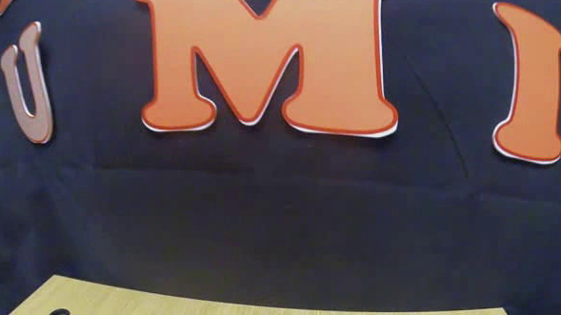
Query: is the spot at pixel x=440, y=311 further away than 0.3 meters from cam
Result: Yes
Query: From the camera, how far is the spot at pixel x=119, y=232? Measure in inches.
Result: 20.8
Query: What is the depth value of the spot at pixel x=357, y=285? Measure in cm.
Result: 49.1
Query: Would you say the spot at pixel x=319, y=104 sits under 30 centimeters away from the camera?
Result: No
